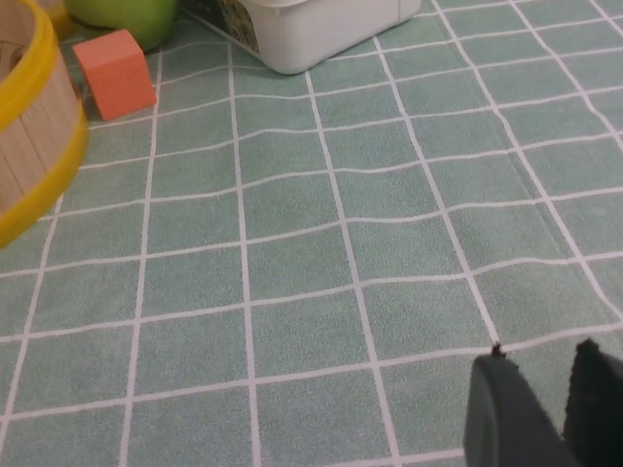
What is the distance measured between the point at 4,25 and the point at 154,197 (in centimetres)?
17.7

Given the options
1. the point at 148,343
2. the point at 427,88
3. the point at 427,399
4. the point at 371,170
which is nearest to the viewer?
the point at 427,399

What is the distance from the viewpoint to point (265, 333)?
28.0cm

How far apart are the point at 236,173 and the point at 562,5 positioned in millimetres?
259

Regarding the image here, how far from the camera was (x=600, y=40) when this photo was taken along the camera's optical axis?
42.7cm

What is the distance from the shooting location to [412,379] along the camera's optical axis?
10.17 inches

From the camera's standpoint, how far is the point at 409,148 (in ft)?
1.20

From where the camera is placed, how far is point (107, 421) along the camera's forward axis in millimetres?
255

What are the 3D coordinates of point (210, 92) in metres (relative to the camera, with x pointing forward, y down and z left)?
(0.423, -0.088, 0.064)

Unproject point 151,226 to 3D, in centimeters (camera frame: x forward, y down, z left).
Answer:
(33.5, -0.4, 8.0)

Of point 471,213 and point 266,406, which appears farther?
point 471,213

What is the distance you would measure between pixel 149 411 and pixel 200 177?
0.468 feet

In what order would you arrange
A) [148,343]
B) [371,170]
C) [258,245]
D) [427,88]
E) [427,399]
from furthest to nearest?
[427,88] > [371,170] > [258,245] > [148,343] > [427,399]

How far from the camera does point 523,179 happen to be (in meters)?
0.34

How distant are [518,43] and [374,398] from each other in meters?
0.28

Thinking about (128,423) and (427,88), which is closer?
(128,423)

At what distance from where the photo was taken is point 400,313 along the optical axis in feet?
0.93

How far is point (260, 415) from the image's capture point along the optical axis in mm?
252

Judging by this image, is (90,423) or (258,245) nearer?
(90,423)

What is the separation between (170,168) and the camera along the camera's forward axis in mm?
370

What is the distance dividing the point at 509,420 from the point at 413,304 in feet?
0.64

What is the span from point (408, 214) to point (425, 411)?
107 millimetres

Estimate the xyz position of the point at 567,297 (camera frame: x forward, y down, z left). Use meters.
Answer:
(0.282, 0.026, -0.103)
